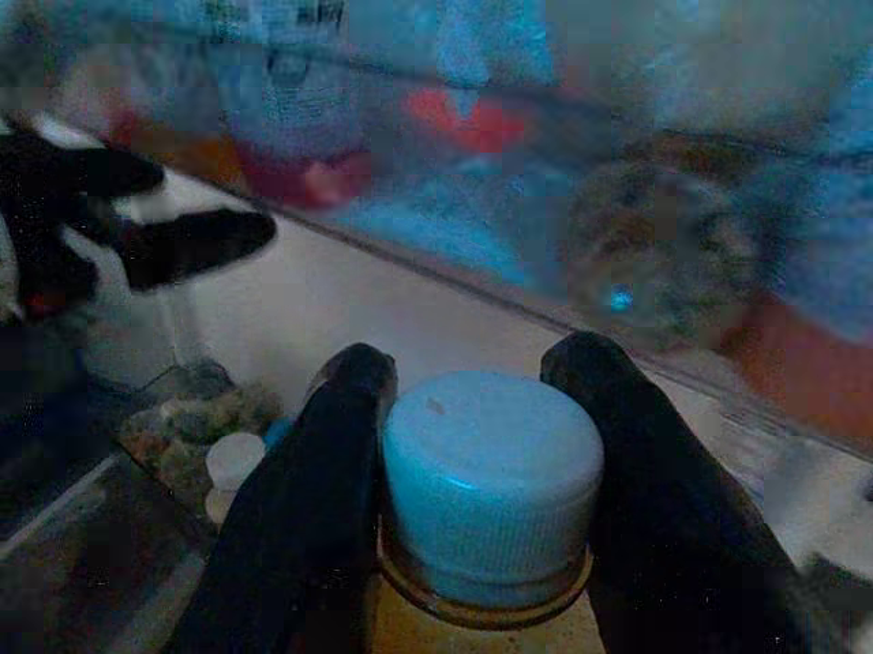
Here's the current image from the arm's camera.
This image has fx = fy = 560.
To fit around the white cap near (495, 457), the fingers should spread 0.024 metres.
